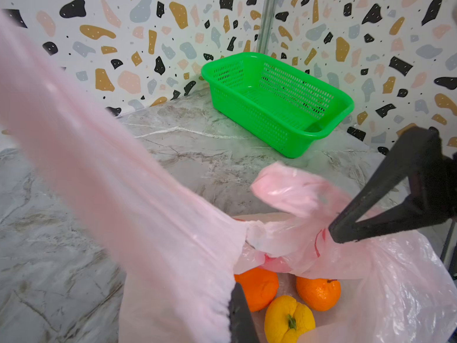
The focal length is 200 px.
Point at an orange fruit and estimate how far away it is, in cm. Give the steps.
Location: (320, 292)
Edge pixels: (298, 293), (340, 296)
Span in the image = sqrt((340 - 298)^2 + (296 - 293)^2) = 42 px
True span ≈ 5.7 cm
Depth = focal length * true span / span in the image = 200 * 5.7 / 42 = 27.1 cm
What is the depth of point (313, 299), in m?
0.275
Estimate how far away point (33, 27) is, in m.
0.359
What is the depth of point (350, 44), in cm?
56.3
